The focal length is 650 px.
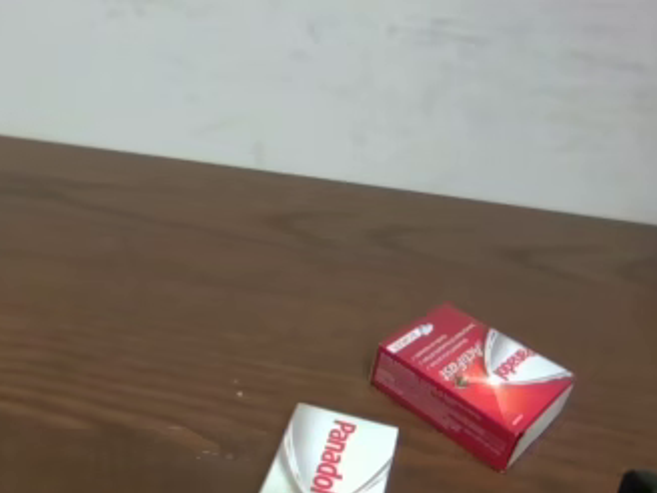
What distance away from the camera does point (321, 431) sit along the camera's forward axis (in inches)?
11.74

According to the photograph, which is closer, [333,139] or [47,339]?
[47,339]

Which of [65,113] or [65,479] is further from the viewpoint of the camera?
[65,113]

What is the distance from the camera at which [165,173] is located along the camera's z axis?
58.4 centimetres

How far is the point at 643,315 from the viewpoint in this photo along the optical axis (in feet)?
1.599

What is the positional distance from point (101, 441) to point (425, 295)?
0.247 m

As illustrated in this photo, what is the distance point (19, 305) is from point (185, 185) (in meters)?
0.211

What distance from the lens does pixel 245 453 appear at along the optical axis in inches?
12.35

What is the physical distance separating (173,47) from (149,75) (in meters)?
0.034

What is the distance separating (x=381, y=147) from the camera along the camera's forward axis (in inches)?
23.67

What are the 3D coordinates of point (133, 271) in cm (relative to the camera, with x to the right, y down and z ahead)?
(-13.5, 1.7, 44.0)

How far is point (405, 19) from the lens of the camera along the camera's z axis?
546 mm

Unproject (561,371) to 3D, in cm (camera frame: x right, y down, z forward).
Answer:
(12.6, 6.9, 35.9)

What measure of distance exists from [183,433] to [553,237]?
0.385m

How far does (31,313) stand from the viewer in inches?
15.06

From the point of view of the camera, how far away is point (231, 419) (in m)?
0.333

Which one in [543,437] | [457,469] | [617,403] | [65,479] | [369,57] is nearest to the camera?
[65,479]

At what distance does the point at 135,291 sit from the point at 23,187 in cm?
18.1

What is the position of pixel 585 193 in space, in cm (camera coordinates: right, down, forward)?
(23.6, -4.8, 61.9)

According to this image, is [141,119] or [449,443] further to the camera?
[141,119]

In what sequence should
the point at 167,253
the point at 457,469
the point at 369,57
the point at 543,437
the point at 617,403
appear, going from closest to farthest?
the point at 457,469
the point at 543,437
the point at 617,403
the point at 167,253
the point at 369,57

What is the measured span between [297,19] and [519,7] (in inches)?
7.05

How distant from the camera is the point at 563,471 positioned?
0.337 meters
